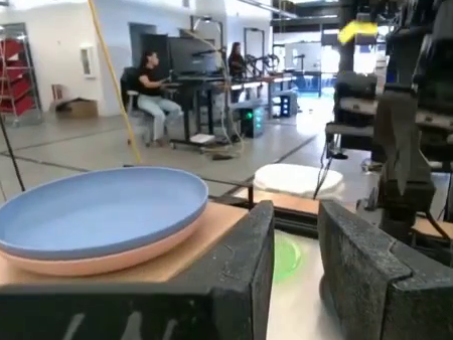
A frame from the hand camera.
> Gripper-frame vertical error to the salmon plate at 94,266 (cm)? A rough figure will do.
Down: 10 cm
> Forward distance along the approach axis, fingertips to the salmon plate at 94,266 (cm)? A rough figure will do.
11 cm
> The salmon plate at 94,266, relative to the gripper: left side or right side?
Left
